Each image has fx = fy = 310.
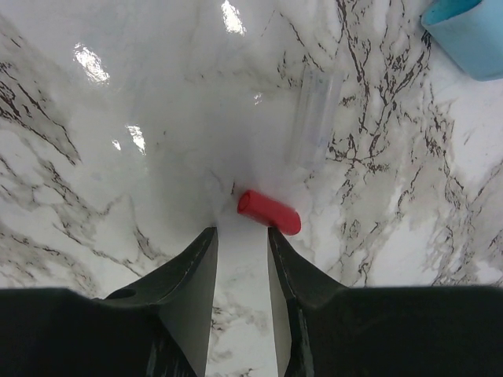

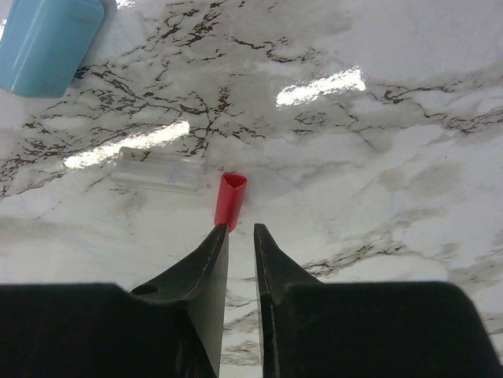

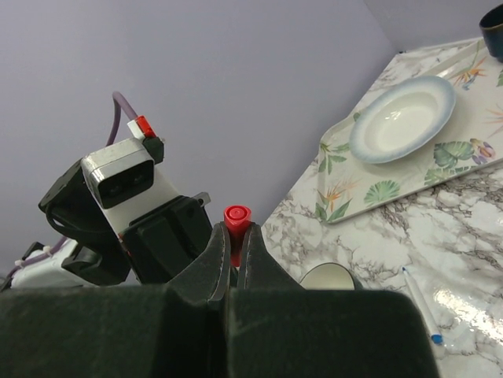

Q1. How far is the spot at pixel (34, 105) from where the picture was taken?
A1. 23.7 inches

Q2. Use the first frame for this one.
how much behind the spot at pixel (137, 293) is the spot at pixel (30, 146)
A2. 1.7 inches

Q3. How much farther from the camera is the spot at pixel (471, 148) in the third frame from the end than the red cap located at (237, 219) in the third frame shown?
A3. 0.8 inches

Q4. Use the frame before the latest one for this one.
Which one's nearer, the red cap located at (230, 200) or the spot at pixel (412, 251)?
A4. The red cap located at (230, 200)

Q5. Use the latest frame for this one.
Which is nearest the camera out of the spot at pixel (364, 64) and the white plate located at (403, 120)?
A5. The white plate located at (403, 120)

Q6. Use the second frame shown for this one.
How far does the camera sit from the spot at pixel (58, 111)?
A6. 5.1 inches

